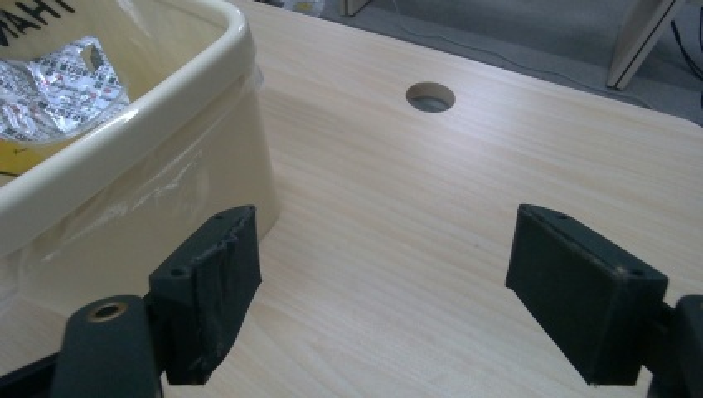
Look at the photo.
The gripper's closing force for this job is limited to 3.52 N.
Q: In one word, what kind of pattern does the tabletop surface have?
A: Woodgrain
Q: How far back from the lens is the surface at (476,214)?
A: roughly 0.282 metres
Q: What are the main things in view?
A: Bin, silver wrapper, table, gripper fingers
Q: Quick one: depth of the surface at (269,179)?
A: roughly 0.245 metres
Q: Report the depth value at the cream bin at (156,125).
A: roughly 0.140 metres
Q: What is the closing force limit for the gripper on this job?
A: The closing force limit is 3.52 N.
Q: Quick one: the surface at (277,362) or the surface at (199,118), which is farther out from the camera?
A: the surface at (277,362)
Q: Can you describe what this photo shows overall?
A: Two dark gripper fingers are held open above a pale wooden table. On the left is a cream bin with a shiny silver wrapper inside, and a round hole is cut in the table near its far edge. Grey floor can be seen beyond the table.
